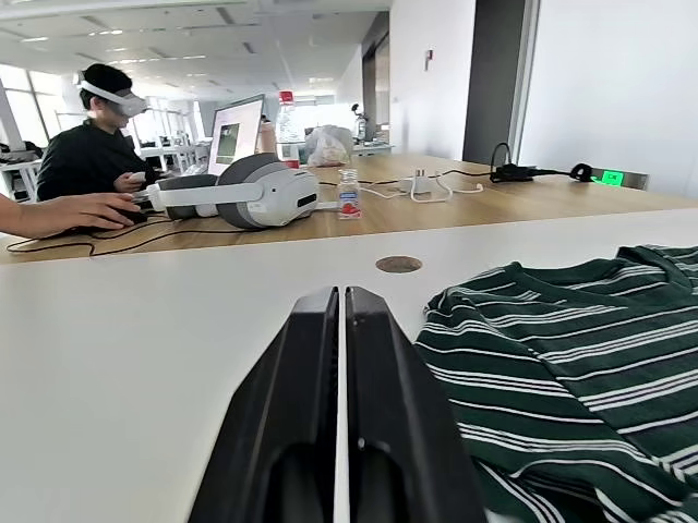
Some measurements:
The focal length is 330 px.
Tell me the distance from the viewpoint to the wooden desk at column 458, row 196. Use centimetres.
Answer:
67.0
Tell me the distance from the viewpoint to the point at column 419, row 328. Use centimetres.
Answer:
23.1
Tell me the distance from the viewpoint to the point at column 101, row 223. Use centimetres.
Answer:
56.9
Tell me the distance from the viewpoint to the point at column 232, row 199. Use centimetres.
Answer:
51.7
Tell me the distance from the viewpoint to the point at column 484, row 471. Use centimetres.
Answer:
13.7
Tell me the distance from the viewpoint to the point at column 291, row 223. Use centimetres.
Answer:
53.9
